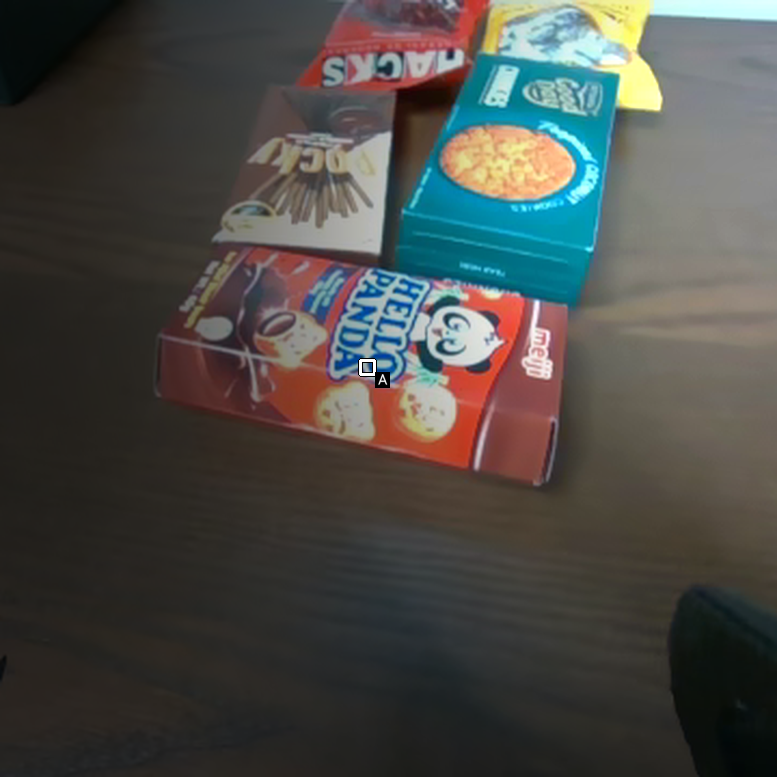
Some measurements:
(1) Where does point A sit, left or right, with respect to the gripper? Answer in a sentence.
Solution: I'm going with right.
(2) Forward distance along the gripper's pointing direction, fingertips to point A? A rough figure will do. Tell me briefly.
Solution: Looks like 0.15 meters.
